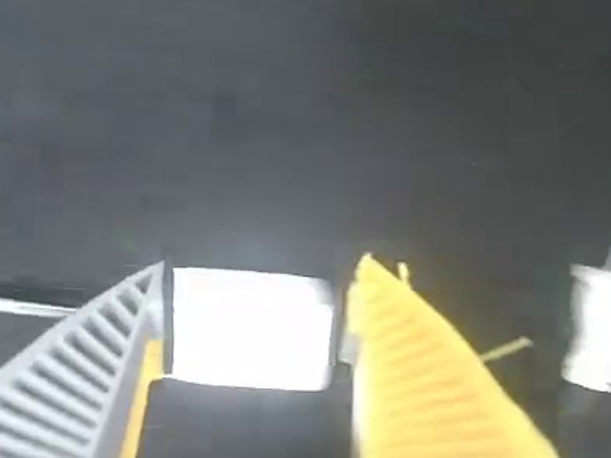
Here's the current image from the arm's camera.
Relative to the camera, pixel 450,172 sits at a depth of 21.2 cm.
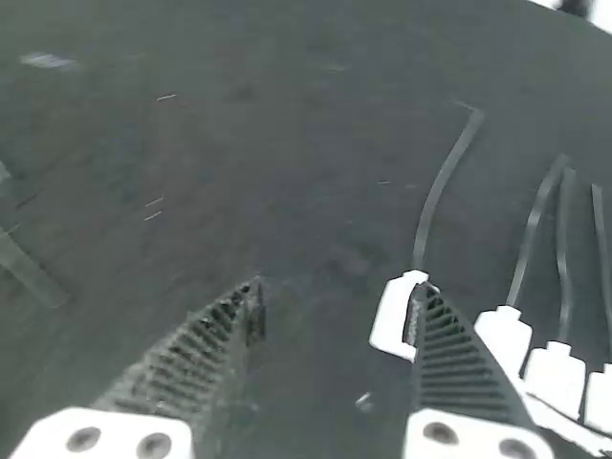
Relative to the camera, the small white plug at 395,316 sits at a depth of 30.3 cm.
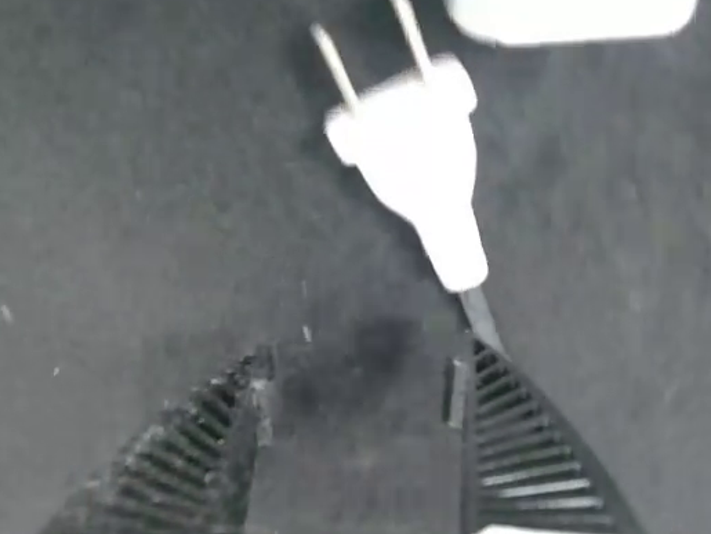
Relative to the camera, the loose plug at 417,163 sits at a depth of 10.7 cm.
